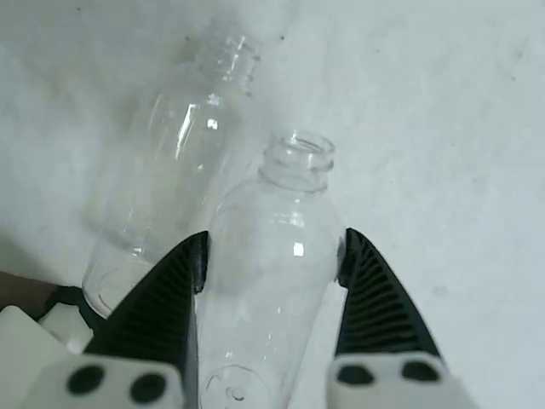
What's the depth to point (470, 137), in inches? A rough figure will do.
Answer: 7
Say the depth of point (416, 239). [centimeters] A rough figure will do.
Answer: 19
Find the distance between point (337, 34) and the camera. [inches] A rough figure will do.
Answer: 6
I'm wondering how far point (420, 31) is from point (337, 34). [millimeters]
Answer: 34
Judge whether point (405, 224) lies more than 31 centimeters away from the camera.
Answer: No.
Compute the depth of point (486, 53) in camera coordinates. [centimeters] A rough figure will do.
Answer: 16
